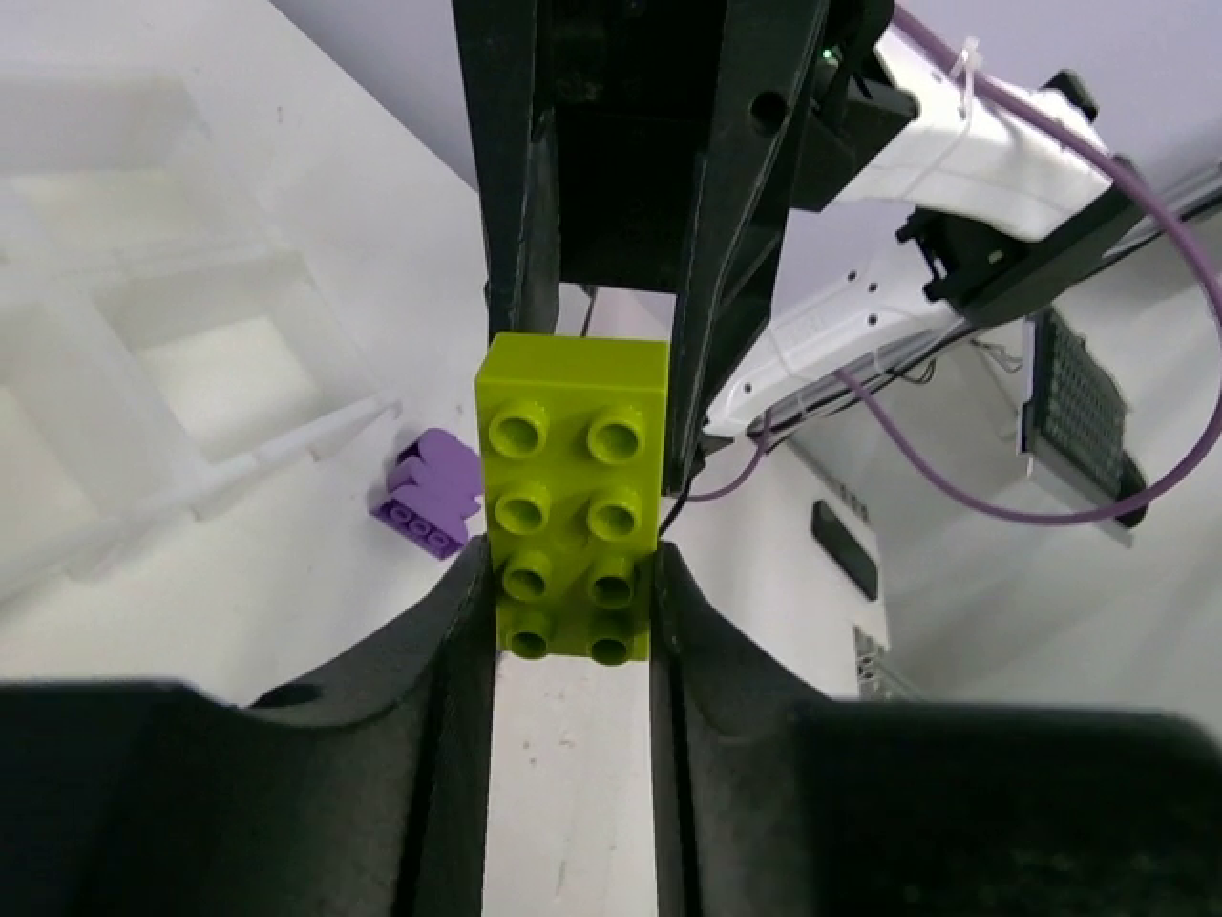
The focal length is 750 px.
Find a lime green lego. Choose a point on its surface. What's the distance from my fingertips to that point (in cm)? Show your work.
Where the fingertips would meet: at (578, 552), depth ≈ 14.9 cm
Lime green lego: at (569, 405), depth ≈ 11.8 cm
Forward = object depth - fingertip depth = 11.8 - 14.9 = -3.1 cm
Right of the fingertips ≈ 0.0 cm
Down from the fingertips ≈ -2.7 cm
Total distance = √(forward² + right² + down²) = √((-3.1)² + 0.0² + (-2.7)²) = 4.1 cm
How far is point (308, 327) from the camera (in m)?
0.505
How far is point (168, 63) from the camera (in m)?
0.551
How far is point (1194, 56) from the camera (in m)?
0.643
